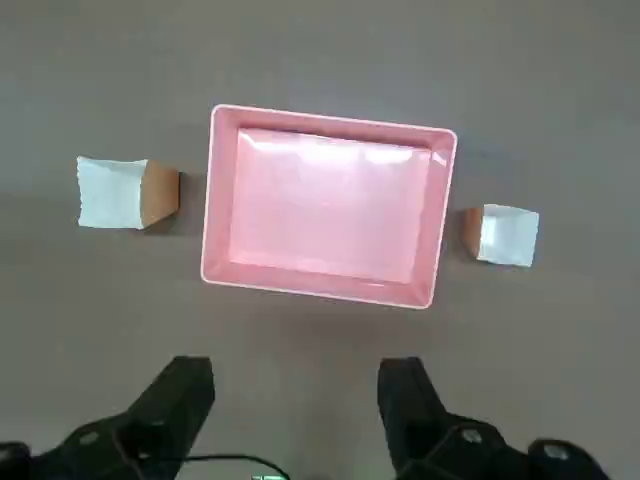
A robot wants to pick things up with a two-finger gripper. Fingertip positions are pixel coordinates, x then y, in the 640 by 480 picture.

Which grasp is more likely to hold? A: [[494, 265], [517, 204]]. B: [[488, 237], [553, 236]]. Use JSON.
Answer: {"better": "A", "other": "finger_hits_object"}

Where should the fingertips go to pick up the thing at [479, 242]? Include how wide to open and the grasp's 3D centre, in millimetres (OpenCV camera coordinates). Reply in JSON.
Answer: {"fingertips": [[486, 263], [521, 206]], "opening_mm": 90, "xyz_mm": [248, -12, 529]}

